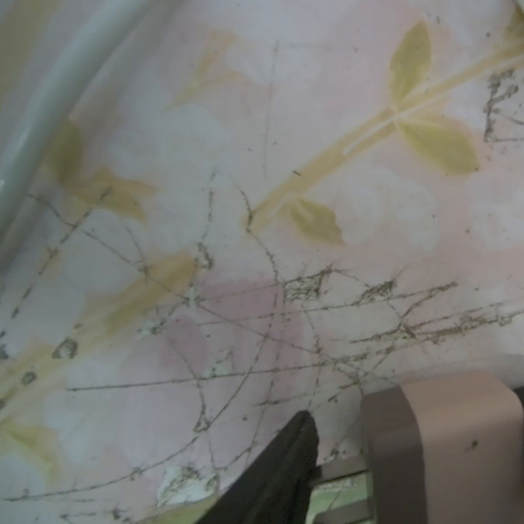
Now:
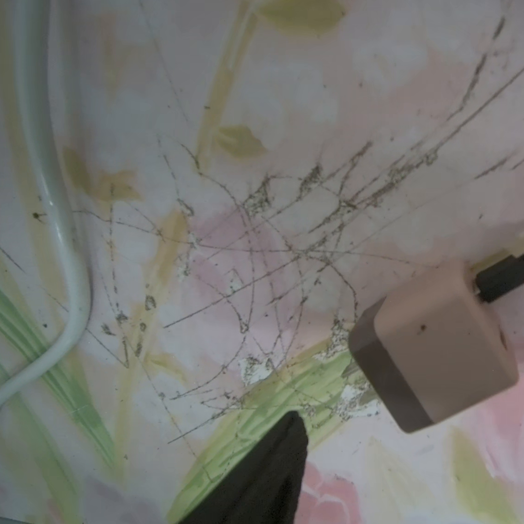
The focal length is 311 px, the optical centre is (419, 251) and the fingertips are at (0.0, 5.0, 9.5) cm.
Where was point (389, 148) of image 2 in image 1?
[470, 296]
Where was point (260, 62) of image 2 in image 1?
[378, 164]
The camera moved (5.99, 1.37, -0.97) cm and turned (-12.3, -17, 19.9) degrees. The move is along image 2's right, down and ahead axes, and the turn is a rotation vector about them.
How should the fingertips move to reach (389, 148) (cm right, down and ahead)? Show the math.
In image 1: (470, 296)
Lens distortion: small
Corrected for the turn = (470, 296) rotated by (12.3, 17, -19.9) degrees = (573, 192)
Shift in x = 573 − 389 = 184 px
Pixels from centre = 573 − 419 = 154 px
Depth = (focal length × move right − pixels from centre × move ahead) / shift = (311 × 5.99 − 154 × (-0.97)) / 184 = (1862.89 − (-149.38)) / 184 = 2012.27 / 184 = 10.9 cm
Right of the camera ≈ -1.1 cm
Down from the camera ≈ -3.4 cm
Offset = (right, down, depth) − fingertips = (-1.1, -3.4, 10.9) − (0.0, 5.0, 9.5) = (-1.1, -8.4, 1.4) cm
Between the fingers? no
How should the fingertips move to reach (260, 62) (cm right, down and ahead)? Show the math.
In image 1: (378, 164)
Lens distortion: small
Corrected for the turn = (378, 164) rotated by (12.3, 17, -19.9) degrees = (428, 93)
Shift in x = 428 − 260 = 168 px
Pixels from centre = 428 − 419 = 9 px
Depth = (focal length × move right − pixels from centre × move ahead) / shift = (311 × 5.99 − 9 × (-0.97)) / 168 = (1862.89 − (-8.73)) / 168 = 1871.62 / 168 = 11.1 cm
Right of the camera ≈ -5.7 cm
Down from the camera ≈ -6.3 cm
Offset = (right, down, depth) − fingertips = (-5.7, -6.3, 11.1) − (0.0, 5.0, 9.5) = (-5.7, -11.3, 1.6) cm
Between the fingers? no
